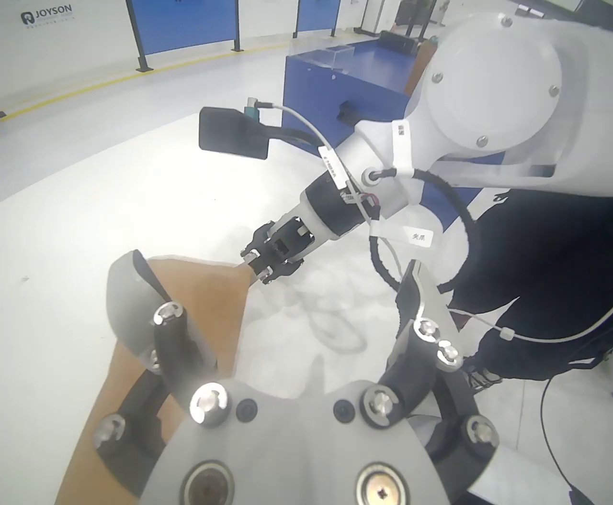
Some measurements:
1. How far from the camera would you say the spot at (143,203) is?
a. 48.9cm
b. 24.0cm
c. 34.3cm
c
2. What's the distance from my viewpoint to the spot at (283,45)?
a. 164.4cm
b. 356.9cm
b
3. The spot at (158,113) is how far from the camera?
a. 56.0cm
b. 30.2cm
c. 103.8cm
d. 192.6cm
d
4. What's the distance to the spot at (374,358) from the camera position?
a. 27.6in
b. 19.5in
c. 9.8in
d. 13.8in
c
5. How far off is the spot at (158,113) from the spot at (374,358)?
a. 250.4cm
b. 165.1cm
a
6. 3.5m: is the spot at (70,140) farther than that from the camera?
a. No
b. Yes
a
